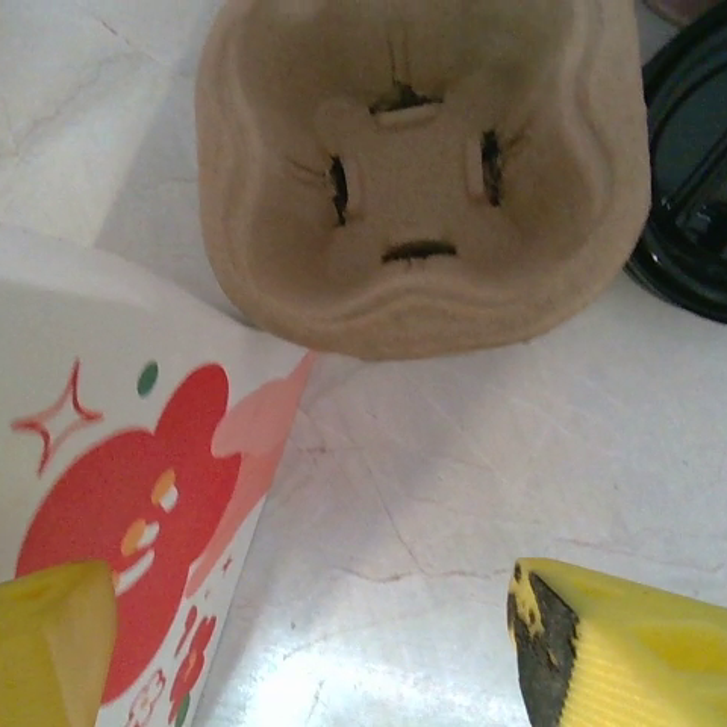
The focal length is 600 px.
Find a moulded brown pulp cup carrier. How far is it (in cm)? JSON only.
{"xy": [426, 170], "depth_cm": 17.8}
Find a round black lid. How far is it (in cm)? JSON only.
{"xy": [712, 253], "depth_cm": 17.3}
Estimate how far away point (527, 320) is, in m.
0.136
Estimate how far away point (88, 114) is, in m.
0.257
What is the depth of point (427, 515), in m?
0.219
